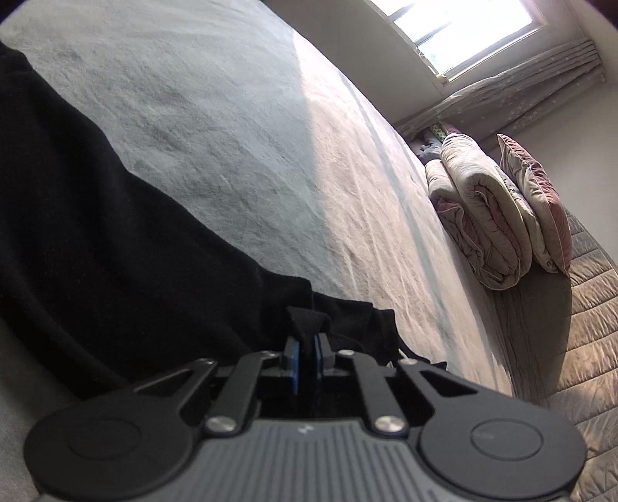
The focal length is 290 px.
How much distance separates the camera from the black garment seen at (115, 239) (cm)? about 11.8 centimetres
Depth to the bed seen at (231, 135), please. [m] about 0.238 metres
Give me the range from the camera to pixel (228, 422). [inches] about 2.4 inches
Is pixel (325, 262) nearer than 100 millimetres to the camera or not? no
